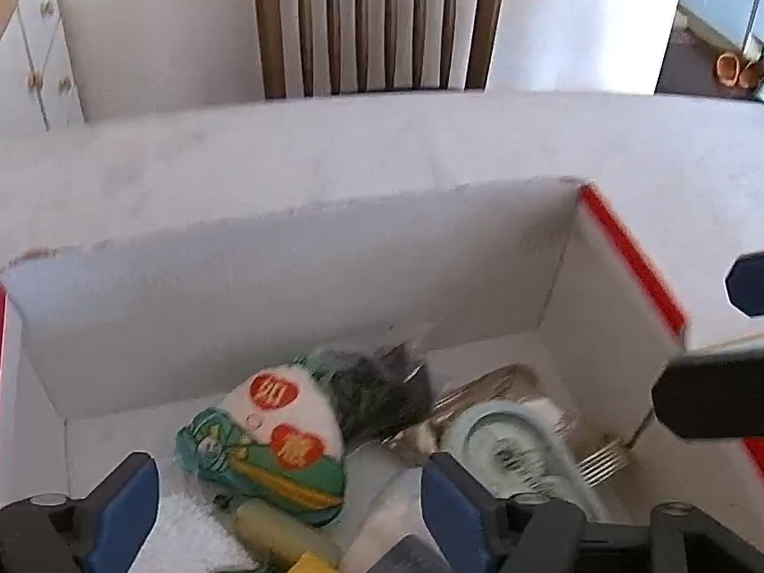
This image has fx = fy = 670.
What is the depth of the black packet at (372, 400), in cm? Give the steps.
Actual size ≈ 4.5 cm
Edge pixels: (357, 352), (385, 440)
Size in the image = √((385 − 357)² + (440 − 352)²) = 92 px
Depth = focal length × actual size / size in the image = 670 × 4.5 / 92 = 32.8 cm
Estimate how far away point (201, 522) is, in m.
0.28
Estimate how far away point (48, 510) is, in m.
0.10
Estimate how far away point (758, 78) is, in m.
2.10
